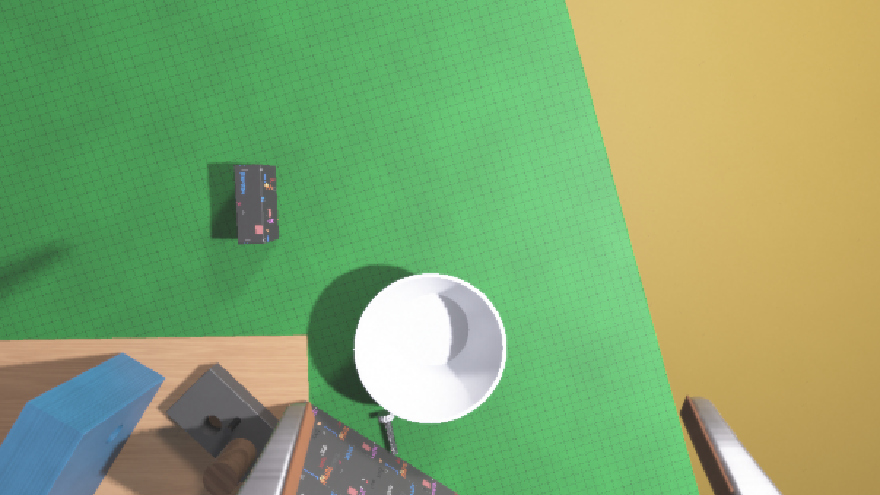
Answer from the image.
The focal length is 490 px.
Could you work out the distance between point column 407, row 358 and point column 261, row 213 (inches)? 6.8
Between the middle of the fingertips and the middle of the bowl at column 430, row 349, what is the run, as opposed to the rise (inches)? 3.1
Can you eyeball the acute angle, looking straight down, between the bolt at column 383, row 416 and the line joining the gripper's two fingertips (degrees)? 78
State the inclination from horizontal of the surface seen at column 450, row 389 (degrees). 63
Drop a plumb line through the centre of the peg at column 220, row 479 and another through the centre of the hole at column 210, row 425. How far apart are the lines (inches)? 1.4
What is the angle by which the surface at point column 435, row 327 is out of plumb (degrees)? 90
